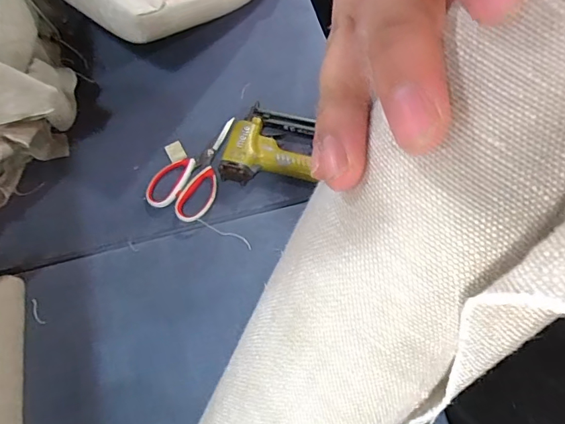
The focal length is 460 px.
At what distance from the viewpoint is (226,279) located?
0.674m

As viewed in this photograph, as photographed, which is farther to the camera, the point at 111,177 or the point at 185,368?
the point at 111,177

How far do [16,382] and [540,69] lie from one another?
664 mm

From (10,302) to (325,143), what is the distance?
625mm

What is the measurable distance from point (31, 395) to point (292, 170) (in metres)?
0.462

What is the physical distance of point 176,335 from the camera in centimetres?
64.6

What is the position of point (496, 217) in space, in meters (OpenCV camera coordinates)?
(0.052, 0.001, 0.112)

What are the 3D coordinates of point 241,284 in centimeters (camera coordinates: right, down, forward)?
(-6.0, 10.6, 67.4)

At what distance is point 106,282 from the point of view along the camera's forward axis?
2.198ft

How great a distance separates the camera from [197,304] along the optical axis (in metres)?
0.662

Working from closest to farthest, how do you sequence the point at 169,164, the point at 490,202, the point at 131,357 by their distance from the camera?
the point at 490,202
the point at 131,357
the point at 169,164

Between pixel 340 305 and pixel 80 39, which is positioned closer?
pixel 340 305

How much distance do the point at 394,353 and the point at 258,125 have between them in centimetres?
60.5

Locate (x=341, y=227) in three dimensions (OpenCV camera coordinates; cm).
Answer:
(1.7, 0.5, 13.6)

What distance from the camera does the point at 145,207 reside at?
27.80 inches

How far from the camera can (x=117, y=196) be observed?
0.717m

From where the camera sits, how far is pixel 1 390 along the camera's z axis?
562 mm

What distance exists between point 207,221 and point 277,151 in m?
0.148

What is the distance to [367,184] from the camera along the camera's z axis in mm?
129

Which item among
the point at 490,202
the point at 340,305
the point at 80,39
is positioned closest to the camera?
the point at 490,202

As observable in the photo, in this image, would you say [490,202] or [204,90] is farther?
[204,90]

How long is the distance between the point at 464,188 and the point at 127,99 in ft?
2.561

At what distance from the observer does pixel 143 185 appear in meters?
0.718
